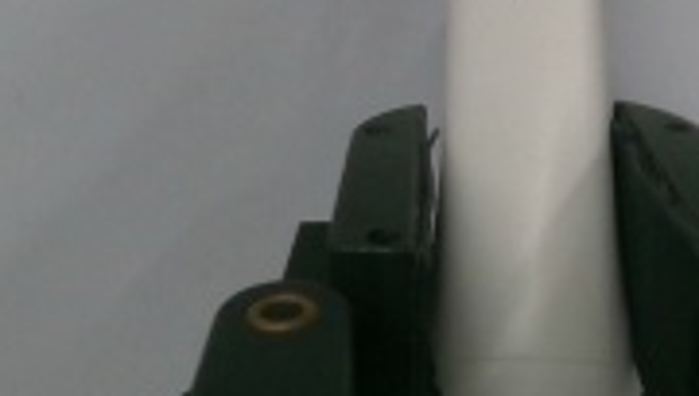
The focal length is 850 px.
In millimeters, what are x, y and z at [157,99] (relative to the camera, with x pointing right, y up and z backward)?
(-32, 17, -147)

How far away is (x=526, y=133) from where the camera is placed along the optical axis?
0.087 metres

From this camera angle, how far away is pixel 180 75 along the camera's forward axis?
0.484ft

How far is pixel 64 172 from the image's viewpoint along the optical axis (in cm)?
14.6

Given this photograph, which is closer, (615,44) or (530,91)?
(530,91)

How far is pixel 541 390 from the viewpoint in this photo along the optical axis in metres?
0.083

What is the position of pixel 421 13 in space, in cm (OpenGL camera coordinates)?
(1.2, 3.2, -14.2)

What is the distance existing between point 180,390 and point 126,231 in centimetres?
2.7

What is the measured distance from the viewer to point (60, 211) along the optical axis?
14.4cm

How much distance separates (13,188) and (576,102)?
0.326 ft

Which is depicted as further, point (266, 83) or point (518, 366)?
point (266, 83)

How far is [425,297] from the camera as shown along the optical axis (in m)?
0.079

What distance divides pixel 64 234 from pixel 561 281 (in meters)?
0.089

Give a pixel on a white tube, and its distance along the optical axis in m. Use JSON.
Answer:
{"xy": [533, 203], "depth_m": 0.086}

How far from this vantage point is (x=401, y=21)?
14.2 centimetres

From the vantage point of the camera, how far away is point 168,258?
0.138 meters

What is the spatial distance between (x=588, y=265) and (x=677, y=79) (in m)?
0.059
